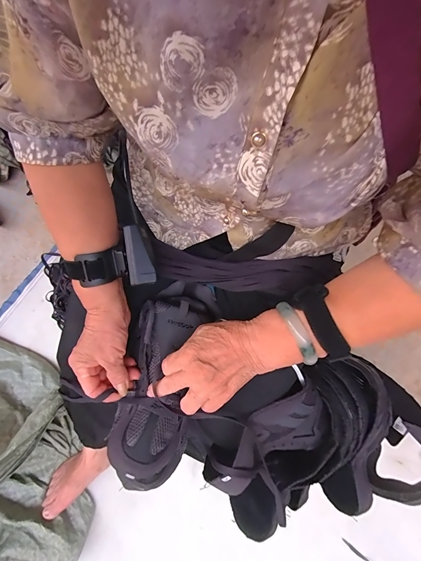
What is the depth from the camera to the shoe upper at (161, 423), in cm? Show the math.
Edges: (184, 285), (136, 490)
Physical size across the view ≈ 27.2 cm
Size in pixels = √((184 − 136)² + (490 − 285)²) = 211 px
Focal length ≈ 280 px
Distance from the camera = focal length × physical size / size in pixels = 280 × 27.2 / 211 = 36.1 cm
